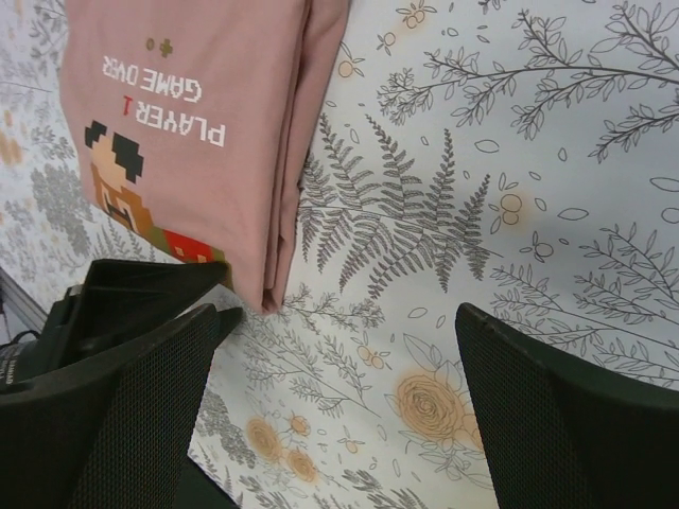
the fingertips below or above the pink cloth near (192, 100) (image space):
below
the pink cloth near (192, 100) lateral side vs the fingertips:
left
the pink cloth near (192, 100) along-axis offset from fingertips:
14.8 cm
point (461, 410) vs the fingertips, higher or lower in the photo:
lower
